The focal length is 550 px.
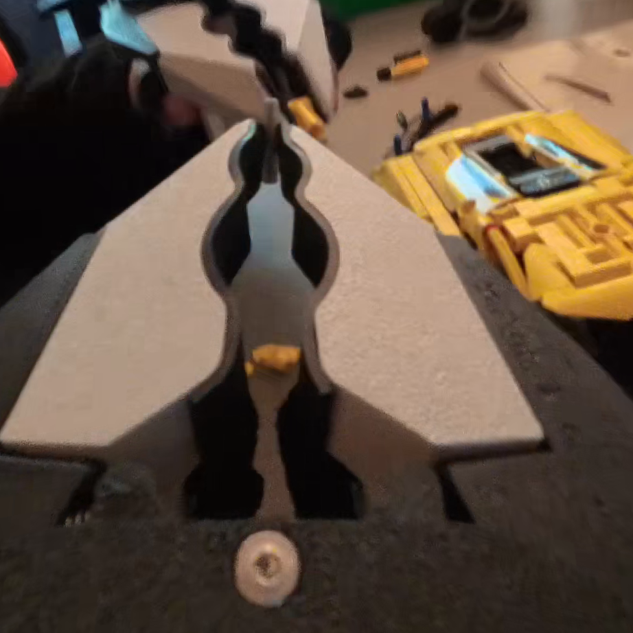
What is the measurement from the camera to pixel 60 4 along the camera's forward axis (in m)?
0.838

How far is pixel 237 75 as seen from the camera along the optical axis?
6.31 inches

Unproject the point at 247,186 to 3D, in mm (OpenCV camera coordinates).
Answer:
(-15, -30, 117)

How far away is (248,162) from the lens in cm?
11.6

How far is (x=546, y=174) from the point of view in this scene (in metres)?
0.232

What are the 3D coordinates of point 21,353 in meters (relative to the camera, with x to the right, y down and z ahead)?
(-0.040, 0.004, 0.075)

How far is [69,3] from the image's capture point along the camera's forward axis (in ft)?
2.766

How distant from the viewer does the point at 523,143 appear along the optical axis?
267mm

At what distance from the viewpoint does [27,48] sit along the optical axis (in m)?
0.948

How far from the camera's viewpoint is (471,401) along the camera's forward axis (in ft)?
0.243

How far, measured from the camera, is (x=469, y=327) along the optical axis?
3.25 inches
